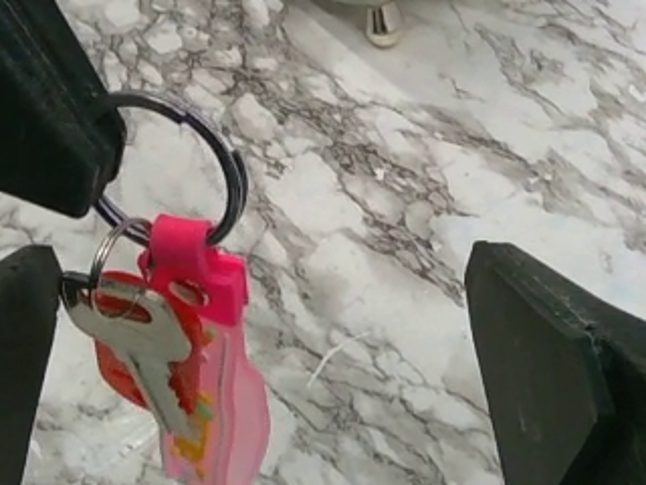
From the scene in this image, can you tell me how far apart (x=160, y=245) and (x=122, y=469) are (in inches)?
9.40

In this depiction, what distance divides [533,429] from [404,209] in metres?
0.32

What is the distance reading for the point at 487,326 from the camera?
14.1 centimetres

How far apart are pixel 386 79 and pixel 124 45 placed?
171mm

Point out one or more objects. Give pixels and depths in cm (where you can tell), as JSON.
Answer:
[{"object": "key", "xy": [134, 328], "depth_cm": 14.7}, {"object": "keyring", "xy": [231, 174]}, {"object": "bright-pink strip", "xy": [223, 423], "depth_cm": 16.3}]

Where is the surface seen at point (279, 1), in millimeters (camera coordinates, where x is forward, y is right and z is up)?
(536, -30, 167)

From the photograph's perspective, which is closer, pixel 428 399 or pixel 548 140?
pixel 428 399

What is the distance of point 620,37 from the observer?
1.739 ft

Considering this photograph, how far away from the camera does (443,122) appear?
47.4 centimetres

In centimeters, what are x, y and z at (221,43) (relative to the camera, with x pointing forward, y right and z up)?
(50.8, -6.7, 13.0)

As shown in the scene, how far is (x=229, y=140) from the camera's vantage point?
459 millimetres

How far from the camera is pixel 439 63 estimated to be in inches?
19.88

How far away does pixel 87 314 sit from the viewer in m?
0.15

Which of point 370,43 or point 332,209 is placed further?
point 370,43

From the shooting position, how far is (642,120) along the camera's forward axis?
0.48m

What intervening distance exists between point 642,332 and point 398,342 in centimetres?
28.9

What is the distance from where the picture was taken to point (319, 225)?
1.400ft

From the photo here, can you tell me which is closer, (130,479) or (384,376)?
(130,479)
